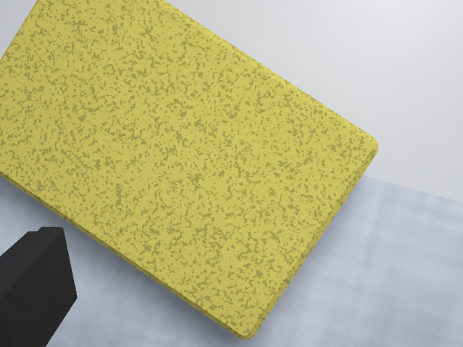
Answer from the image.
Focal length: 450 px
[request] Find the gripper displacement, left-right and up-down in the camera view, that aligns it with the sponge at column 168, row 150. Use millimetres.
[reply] The sideways and vertical offset from the gripper's axis to the sponge at column 168, row 150 is 32 millimetres left and 14 millimetres up.
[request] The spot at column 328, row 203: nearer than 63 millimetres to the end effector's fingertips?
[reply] Yes
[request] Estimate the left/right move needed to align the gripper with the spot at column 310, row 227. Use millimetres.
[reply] The arm's lateral step to align the jaws with the spot at column 310, row 227 is 9 millimetres right.
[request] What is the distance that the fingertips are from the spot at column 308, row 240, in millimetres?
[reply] The gap between the jaw tips and the spot at column 308, row 240 is about 29 millimetres.
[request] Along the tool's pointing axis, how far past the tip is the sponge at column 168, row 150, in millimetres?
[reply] Depth-wise, along the approach, the sponge at column 168, row 150 lies in front of the fingers by 38 millimetres.
